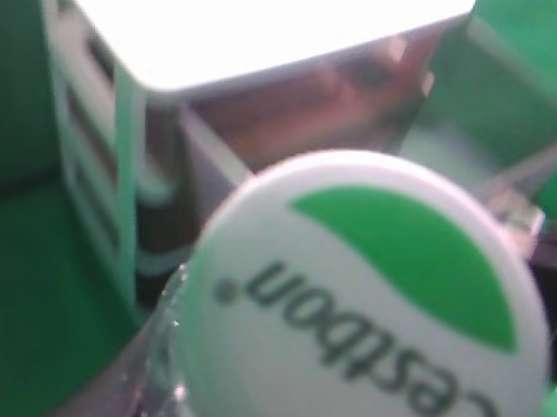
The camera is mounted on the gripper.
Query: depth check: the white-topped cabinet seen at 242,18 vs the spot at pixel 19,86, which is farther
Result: spot at pixel 19,86
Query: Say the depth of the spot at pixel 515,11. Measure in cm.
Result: 68.2
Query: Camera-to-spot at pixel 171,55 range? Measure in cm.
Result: 36.7
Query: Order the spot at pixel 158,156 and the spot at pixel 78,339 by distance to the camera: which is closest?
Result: spot at pixel 158,156
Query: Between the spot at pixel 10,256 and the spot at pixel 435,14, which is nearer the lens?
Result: spot at pixel 435,14
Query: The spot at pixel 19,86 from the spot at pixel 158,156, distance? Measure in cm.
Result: 25.0
